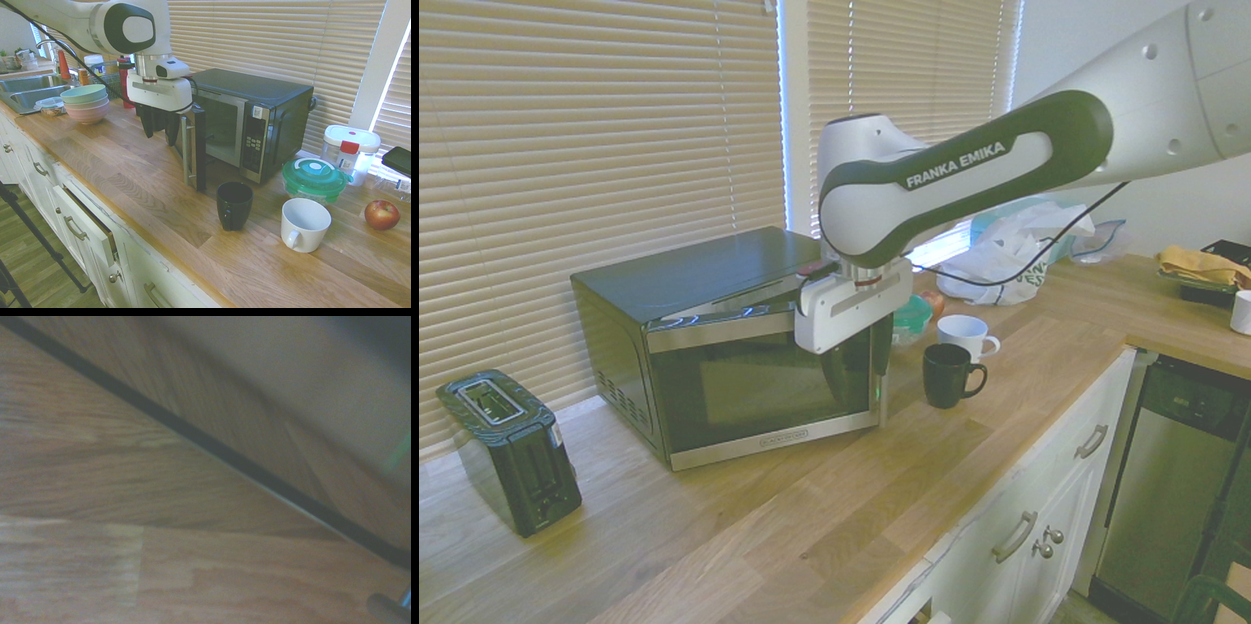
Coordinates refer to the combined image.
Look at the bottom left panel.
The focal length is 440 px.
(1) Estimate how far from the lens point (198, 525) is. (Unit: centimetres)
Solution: Close to 27.9 cm.
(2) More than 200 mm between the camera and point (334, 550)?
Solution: yes
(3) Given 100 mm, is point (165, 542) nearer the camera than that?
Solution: no
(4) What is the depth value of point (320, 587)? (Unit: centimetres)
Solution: Close to 28.4 cm.
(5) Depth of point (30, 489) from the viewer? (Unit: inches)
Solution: I'd estimate 10.7 in.
